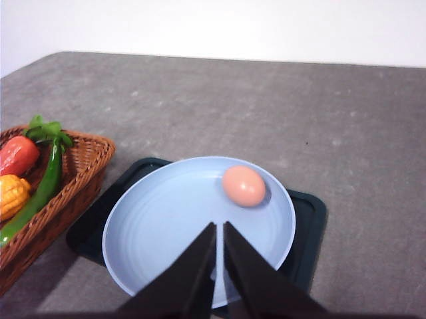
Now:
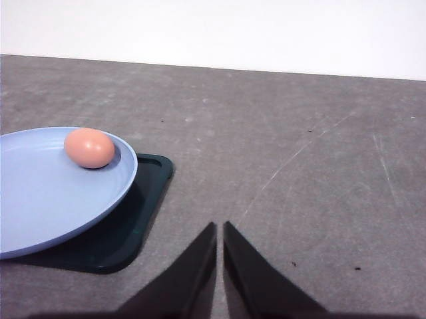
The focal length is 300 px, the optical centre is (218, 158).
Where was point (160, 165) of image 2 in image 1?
[313, 209]
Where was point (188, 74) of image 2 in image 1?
[329, 75]
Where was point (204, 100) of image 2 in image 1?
[352, 114]
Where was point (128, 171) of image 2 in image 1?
[283, 218]
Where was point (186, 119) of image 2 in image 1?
[333, 142]
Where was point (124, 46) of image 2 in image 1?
[262, 44]
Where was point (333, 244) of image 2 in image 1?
out of view
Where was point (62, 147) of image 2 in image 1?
[218, 177]
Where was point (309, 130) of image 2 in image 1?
out of view
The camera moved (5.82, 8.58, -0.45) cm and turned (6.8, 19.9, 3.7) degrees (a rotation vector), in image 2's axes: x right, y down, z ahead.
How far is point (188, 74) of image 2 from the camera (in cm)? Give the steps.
Same point in image 1: (329, 75)
Lens distortion: small
Without the rotation = (329, 75) rotated by (-6.8, -19.9, -3.7) degrees = (215, 113)
Disparity in y = 113 - 74 = 39 px
Pixels from centre = 113 - 158 = -45 px
Depth = (focal length * move down - pixels from centre * move ahead) / disparity = (300 * 8.58 - (-45) * (-0.45)) / 39 = (2574 - 20.25) / 39 = 2553.75 / 39 = 65.5 cm
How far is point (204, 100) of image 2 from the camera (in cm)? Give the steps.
Same point in image 1: (352, 114)
Lens distortion: small
Without the rotation = (352, 114) rotated by (-6.8, -19.9, -3.7) degrees = (237, 148)
Disparity in y = 148 - 100 = 48 px
Pixels from centre = 148 - 158 = -10 px
Depth = (focal length * move down - pixels from centre * move ahead) / disparity = (300 * 8.58 - (-10) * (-0.45)) / 48 = (2574 - 4.5) / 48 = 2569.5 / 48 = 53.5 cm
